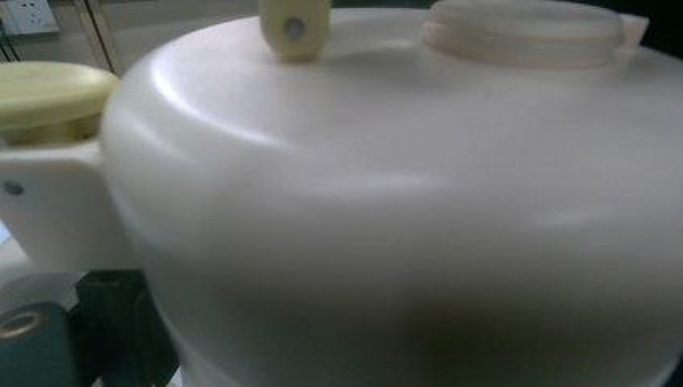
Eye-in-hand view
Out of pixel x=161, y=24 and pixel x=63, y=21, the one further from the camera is pixel x=161, y=24.
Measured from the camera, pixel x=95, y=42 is 107.0 centimetres away.
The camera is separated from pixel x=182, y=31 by 119.8 centimetres.
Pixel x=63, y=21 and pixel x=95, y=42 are 8.7 centimetres apart.
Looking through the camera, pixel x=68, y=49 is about 103.5 centimetres away.
